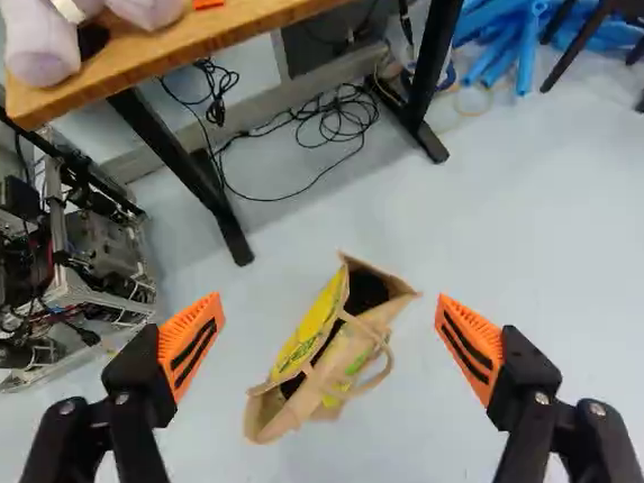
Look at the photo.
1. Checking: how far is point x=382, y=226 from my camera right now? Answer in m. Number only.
0.996
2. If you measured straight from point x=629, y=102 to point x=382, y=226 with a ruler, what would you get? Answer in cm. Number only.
129.5
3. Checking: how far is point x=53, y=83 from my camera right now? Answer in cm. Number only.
33.8
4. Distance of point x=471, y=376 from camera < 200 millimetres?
Yep
